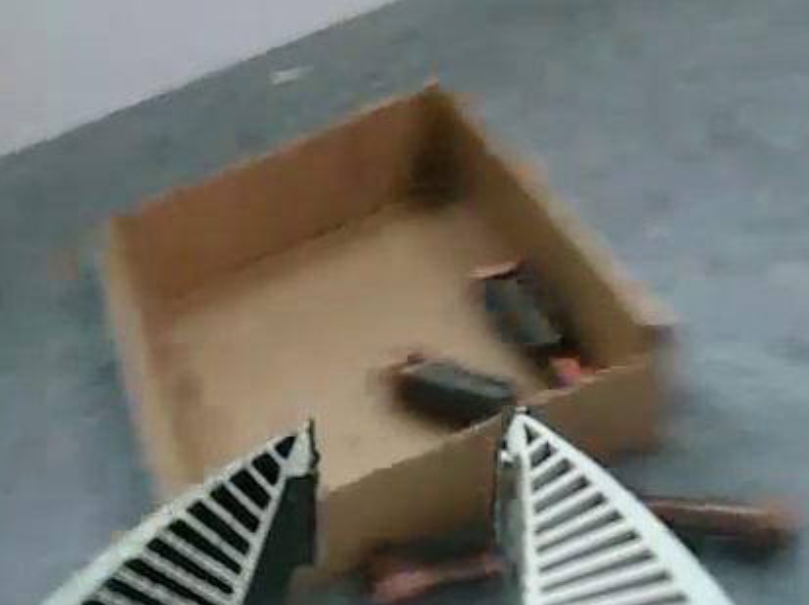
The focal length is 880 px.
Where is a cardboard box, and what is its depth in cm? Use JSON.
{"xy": [285, 277], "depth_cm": 37.2}
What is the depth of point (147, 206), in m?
0.343
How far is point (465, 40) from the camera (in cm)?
45.3
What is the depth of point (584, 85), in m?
0.408
